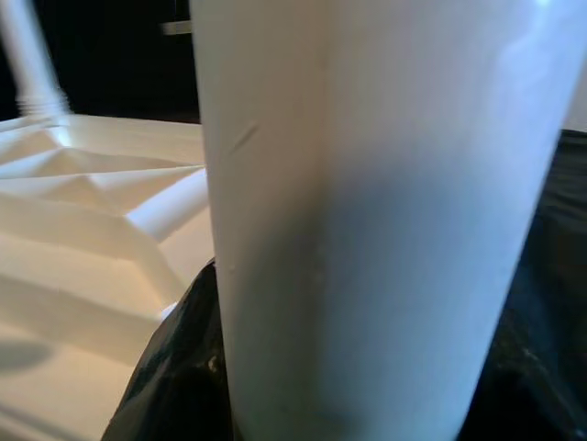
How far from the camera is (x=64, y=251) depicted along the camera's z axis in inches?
9.50

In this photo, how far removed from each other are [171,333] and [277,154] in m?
0.04

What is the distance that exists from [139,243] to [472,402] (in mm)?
213

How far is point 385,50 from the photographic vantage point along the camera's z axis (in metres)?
0.04

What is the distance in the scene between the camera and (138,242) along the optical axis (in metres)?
0.23

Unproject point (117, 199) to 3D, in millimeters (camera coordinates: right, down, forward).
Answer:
(-129, -12, 273)

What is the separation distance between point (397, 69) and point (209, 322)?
0.05 m

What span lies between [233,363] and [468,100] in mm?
50

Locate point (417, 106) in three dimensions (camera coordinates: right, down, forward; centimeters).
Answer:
(1.4, -1.2, 4.2)

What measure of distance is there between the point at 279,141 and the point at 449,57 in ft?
0.07

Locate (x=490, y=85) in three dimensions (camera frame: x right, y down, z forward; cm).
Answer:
(2.3, -1.5, 4.2)

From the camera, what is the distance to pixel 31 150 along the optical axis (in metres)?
0.41

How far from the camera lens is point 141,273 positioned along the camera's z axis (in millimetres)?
218

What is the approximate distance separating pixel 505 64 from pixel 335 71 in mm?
19

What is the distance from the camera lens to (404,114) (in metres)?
0.04

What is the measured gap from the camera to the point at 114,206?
26.8cm

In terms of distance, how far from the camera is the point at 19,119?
45.3 centimetres

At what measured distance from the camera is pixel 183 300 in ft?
0.24
